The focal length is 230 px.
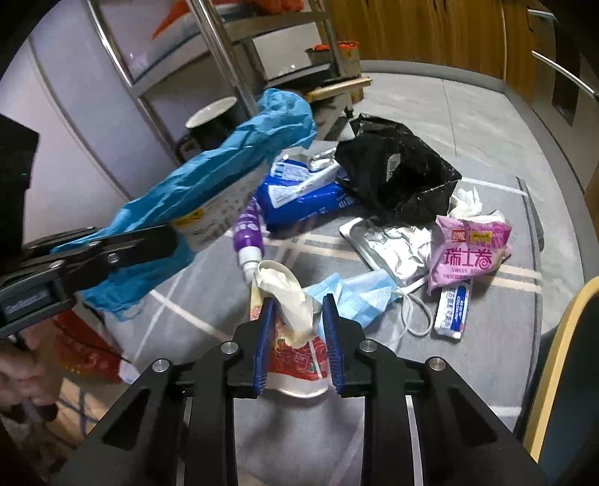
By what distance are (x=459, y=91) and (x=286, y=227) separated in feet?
4.435

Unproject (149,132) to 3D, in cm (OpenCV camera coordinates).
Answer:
(-43.7, -33.4, 50.1)

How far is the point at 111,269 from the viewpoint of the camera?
8.7 centimetres

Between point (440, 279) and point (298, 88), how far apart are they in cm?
77.1

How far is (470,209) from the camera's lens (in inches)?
7.12

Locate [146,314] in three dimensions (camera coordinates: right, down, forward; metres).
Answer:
(-0.194, 0.085, 0.235)

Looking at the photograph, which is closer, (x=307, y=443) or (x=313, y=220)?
(x=307, y=443)

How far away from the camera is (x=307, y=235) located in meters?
0.242

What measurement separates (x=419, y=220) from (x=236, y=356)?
7.70 inches

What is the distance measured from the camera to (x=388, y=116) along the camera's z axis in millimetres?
766

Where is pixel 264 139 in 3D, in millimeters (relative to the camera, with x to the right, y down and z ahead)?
(-19, -58, 113)

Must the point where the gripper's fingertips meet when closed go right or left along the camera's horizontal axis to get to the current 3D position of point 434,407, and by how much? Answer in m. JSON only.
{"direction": "right", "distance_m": 0.040}

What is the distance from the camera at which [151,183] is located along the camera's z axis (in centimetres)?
56.2

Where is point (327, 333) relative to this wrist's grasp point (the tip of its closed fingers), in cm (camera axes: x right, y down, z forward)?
(1.1, 0.1, -3.4)

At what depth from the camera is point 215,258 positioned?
10.19 inches

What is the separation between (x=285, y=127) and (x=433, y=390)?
0.140 metres

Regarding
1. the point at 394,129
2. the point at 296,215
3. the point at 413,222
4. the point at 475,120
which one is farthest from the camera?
the point at 475,120

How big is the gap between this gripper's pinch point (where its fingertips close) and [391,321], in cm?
8.5

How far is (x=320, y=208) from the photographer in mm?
233

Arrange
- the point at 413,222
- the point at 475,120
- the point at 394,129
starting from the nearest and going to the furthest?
the point at 394,129
the point at 413,222
the point at 475,120

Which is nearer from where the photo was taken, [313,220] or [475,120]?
[313,220]

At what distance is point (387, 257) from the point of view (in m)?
0.193

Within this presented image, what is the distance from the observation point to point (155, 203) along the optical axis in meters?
0.107

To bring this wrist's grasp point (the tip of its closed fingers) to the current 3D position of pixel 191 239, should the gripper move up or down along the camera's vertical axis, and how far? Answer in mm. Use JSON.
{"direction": "up", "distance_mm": 41}

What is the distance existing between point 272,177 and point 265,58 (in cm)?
88.6

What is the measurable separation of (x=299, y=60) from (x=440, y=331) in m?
1.176

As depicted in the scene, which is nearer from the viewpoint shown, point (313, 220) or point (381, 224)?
point (381, 224)
